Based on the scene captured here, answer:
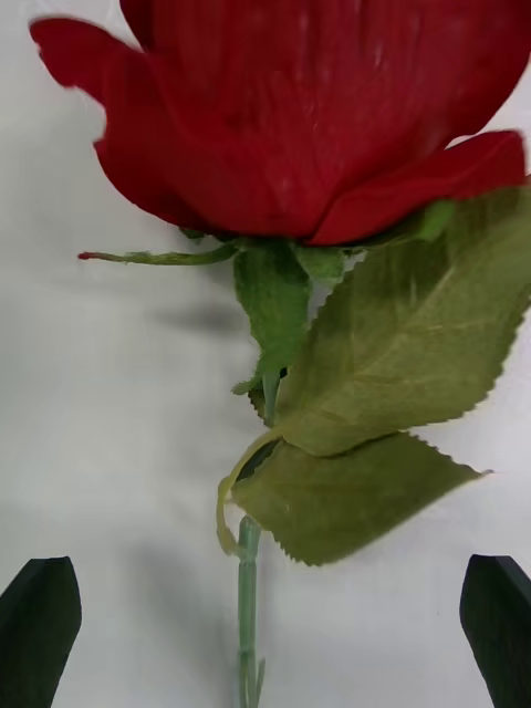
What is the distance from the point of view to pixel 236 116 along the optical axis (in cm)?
6.6

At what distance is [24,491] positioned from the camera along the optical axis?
0.142 metres

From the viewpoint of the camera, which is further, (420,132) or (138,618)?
(138,618)

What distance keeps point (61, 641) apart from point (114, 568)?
0.182 ft

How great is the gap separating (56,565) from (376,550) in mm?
92

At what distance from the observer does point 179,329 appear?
12.8 centimetres

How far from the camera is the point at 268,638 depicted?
0.473ft

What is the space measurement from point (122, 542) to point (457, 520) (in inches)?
4.20

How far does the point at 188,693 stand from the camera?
151 millimetres

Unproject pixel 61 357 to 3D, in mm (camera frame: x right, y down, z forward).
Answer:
(-61, 1, 133)

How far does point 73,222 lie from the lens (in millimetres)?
125

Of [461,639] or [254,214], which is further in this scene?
[461,639]

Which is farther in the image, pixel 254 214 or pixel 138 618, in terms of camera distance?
pixel 138 618

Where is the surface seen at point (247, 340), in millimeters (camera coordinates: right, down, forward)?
(-4, -4, 127)

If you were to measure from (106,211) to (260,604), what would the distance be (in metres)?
0.132

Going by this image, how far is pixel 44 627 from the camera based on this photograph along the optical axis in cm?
8.4

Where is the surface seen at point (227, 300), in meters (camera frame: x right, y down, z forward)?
(-0.009, -0.016, 0.126)

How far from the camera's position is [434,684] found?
0.466 ft

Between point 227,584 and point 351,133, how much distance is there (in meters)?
0.135

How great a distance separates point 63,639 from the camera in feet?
0.301

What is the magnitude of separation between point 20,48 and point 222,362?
10.3cm
